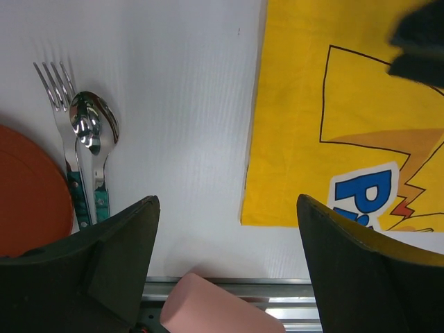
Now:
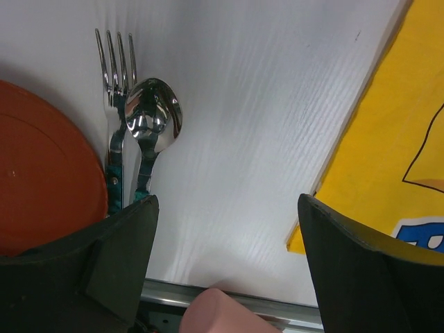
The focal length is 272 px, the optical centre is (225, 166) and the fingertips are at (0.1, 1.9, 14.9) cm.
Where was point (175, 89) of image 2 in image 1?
[108, 98]
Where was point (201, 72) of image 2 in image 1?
[125, 81]
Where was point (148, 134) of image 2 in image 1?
[91, 137]
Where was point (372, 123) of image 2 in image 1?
[274, 96]
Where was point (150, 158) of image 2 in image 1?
[100, 160]
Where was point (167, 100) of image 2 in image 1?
[100, 106]
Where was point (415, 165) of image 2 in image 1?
[324, 125]
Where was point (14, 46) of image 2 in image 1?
out of view
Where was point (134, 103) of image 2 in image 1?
[74, 112]
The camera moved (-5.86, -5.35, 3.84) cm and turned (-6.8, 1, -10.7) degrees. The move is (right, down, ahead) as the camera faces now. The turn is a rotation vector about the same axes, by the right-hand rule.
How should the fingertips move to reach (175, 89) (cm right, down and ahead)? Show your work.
In image 1: (108, 98)
Lens distortion: small
Without the rotation = (108, 98) rotated by (6.8, -1, 10.7) degrees = (116, 40)
Parallax in x = 116 - 175 = -59 px
Pixels from centre = 116 - 225 = -109 px
Depth = (focal length × move right - pixels from centre × move ahead) / parallax = (272 × (-5.86) - (-109) × 3.84) / (-59) = (-1593.92 - (-418.56)) / (-59) = -1175.36 / (-59) = 19.9 cm
Right of the camera = (x - centre x) × depth / focal length = (175 - 225) × 19.9 / 272 = -3.7 cm
Down from the camera = (y - centre y) × depth / focal length = (89 - 166) × 19.9 / 272 = -5.6 cm
From the fingertips = (right, down, depth) - fingertips = (-3.7, -5.6, 19.9) - (0.1, 1.9, 14.9) = (-3.8, -7.5, 5.0) cm
Would closing now pinch that exact spot? no
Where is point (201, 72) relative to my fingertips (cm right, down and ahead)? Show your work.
In image 1: (125, 81)
Lens distortion: small
Without the rotation = (125, 81) rotated by (6.8, -1, 10.7) degrees = (136, 25)
Parallax in x = 136 - 201 = -65 px
Pixels from centre = 136 - 225 = -89 px
Depth = (focal length × move right - pixels from centre × move ahead) / parallax = (272 × (-5.86) - (-89) × 3.84) / (-65) = (-1593.92 - (-341.76)) / (-65) = -1252.16 / (-65) = 19.3 cm
Right of the camera = (x - centre x) × depth / focal length = (201 - 225) × 19.3 / 272 = -1.7 cm
Down from the camera = (y - centre y) × depth / focal length = (72 - 166) × 19.3 / 272 = -6.7 cm
From the fingertips = (right, down, depth) - fingertips = (-1.7, -6.7, 19.3) - (0.1, 1.9, 14.9) = (-1.8, -8.6, 4.4) cm
Would closing now pinch that exact spot? no
